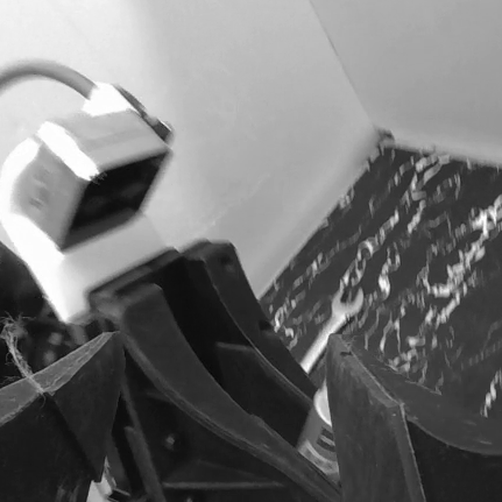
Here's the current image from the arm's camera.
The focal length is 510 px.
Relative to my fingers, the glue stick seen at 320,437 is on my right.
